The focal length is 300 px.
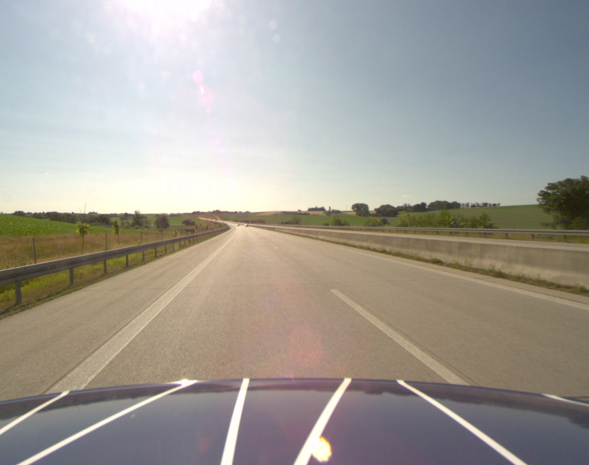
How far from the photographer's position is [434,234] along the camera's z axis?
33427mm

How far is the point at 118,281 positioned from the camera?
8.65 m

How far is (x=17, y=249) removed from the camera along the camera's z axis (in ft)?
73.2

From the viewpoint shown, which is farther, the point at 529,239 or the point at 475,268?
the point at 529,239

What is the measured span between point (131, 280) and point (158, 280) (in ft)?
3.31

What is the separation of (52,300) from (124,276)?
326 cm

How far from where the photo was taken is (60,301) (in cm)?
625

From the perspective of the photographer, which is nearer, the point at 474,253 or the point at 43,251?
the point at 474,253

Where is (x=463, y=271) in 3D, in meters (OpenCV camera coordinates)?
(4.81, 1.13, 9.77)

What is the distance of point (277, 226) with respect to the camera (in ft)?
207

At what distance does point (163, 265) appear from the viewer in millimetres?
12235

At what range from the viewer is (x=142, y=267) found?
37.9 feet

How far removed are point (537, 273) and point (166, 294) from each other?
8.69 meters

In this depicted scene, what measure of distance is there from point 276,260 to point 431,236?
22177 millimetres

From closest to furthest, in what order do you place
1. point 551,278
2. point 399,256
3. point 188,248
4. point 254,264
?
point 551,278 < point 254,264 < point 399,256 < point 188,248

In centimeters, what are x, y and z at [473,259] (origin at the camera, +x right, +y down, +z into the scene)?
(512, 79, 985)

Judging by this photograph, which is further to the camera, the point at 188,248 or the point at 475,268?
the point at 188,248

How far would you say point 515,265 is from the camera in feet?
27.8

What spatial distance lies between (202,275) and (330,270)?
14.2 ft

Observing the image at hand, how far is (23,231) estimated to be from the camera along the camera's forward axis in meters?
37.8

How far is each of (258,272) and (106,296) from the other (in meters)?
4.74

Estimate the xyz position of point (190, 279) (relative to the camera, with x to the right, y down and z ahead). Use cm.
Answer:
(-333, 147, 910)

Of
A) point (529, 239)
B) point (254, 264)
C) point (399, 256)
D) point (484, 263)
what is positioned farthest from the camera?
point (529, 239)
